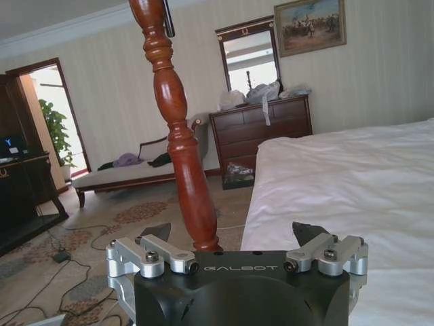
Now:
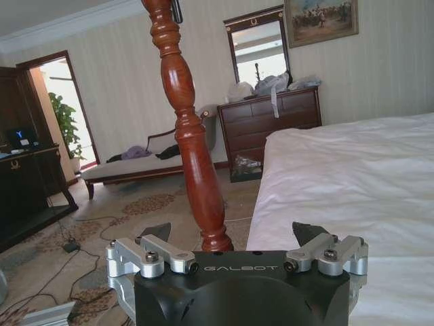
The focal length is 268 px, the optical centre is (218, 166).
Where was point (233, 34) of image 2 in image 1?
[225, 43]
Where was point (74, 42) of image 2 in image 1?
[66, 49]
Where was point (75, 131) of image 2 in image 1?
[66, 138]
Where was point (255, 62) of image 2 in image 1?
[247, 70]
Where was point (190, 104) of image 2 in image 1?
[182, 117]
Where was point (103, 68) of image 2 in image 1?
[95, 76]
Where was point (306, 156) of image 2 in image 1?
[296, 166]
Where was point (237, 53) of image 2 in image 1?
[229, 61]
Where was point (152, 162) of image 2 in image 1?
[144, 170]
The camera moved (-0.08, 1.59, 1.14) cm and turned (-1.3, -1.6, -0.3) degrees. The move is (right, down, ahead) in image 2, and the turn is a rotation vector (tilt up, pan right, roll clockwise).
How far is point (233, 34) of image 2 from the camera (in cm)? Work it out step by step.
Same point in image 1: (225, 43)
Lens distortion: small
Corrected for the turn = (225, 43) rotated by (1.3, 1.6, 0.3) degrees = (233, 35)
Shift in y = 35 - 34 = 1 px, too small to triangulate
Depth by eye ≈ 339.4 cm
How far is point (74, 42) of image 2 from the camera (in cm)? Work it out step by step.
Same point in image 1: (66, 49)
Lens distortion: small
Corrected for the turn = (66, 49) rotated by (1.3, 1.6, 0.3) degrees = (75, 43)
Shift in x = 75 - 74 = 1 px, too small to triangulate
Depth by eye ≈ 384.5 cm
